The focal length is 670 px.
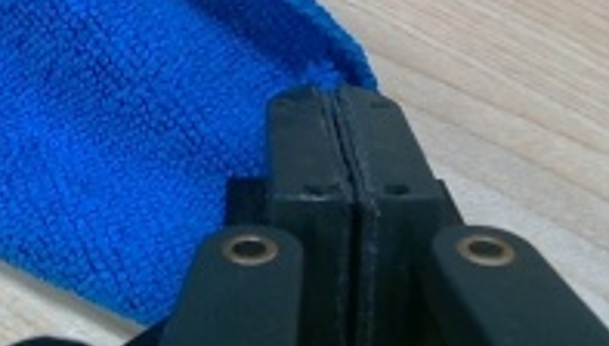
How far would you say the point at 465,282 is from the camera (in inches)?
2.60

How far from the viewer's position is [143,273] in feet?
0.32

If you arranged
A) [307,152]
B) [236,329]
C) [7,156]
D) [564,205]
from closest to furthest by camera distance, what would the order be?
[236,329], [307,152], [7,156], [564,205]

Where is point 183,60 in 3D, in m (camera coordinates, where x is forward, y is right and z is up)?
(0.115, -0.021, 0.020)

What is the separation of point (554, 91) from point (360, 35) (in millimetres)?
42

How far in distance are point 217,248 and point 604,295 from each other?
0.08m

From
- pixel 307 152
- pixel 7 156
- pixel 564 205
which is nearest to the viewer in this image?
pixel 307 152

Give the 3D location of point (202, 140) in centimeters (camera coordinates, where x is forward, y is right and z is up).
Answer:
(11.0, -1.7, 0.5)

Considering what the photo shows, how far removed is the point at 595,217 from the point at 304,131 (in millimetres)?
70

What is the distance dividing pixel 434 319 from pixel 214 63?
6.2 cm

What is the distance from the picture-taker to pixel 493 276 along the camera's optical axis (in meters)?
0.07

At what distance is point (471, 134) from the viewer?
0.14m

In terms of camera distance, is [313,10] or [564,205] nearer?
[313,10]

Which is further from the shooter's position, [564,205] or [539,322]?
[564,205]

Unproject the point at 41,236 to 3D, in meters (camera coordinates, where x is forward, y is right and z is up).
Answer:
(0.100, -0.039, -0.009)

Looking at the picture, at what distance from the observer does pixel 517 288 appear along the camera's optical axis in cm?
6.5

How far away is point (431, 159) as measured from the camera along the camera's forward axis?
13.4 centimetres

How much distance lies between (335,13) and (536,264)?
90mm

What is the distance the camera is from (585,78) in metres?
0.14

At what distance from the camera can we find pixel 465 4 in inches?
5.80

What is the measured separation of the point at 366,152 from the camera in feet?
0.27

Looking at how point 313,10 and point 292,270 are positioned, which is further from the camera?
point 313,10

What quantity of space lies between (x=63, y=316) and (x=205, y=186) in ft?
0.10
